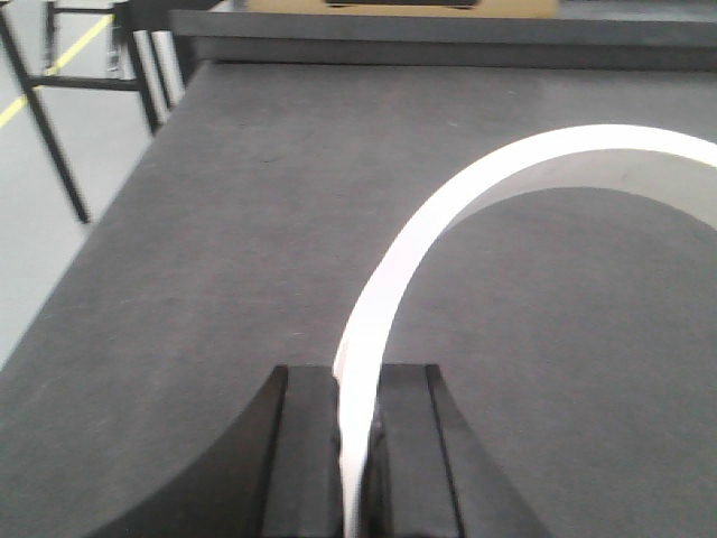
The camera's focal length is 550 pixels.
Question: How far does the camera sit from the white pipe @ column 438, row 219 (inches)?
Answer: About 4.8 inches

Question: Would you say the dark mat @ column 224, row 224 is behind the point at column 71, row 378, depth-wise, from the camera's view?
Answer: Yes

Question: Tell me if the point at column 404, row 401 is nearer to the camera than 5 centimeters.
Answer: No

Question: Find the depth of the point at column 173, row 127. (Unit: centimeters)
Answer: About 74.3 centimeters

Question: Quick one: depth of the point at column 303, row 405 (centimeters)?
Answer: About 9.3 centimeters

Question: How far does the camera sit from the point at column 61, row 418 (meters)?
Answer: About 0.396 meters

